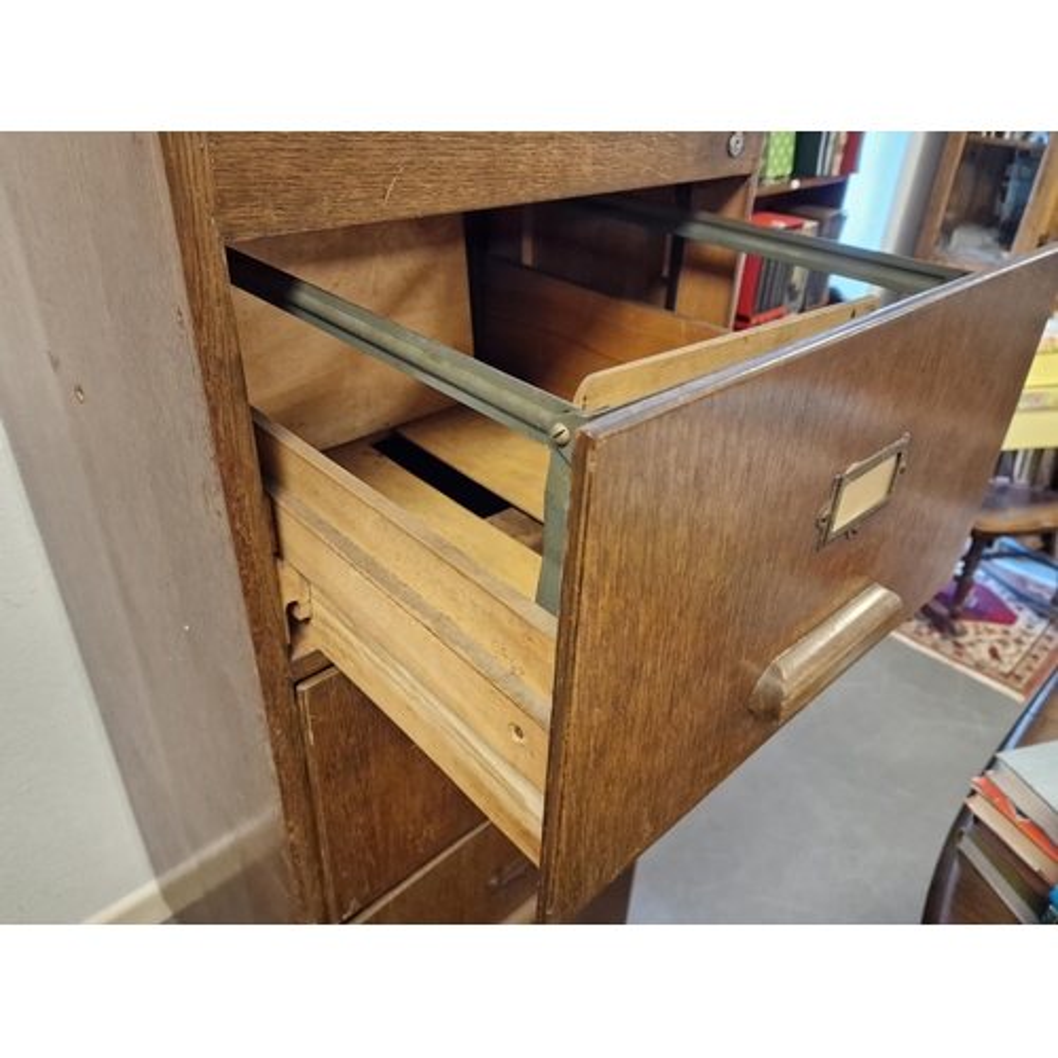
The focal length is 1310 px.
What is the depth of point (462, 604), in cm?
61.4
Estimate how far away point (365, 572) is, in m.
0.652
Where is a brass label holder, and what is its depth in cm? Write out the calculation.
Location: (862, 491)
Edge pixels: (817, 549), (910, 436)
Size in pixels = √((910 - 817)² + (549 - 436)²) = 146 px
Physical size ≈ 7.0 cm
Distance = focal length · physical size / size in pixels = 1310 · 7.0 / 146 = 62.8 cm
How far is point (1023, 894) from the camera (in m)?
0.823
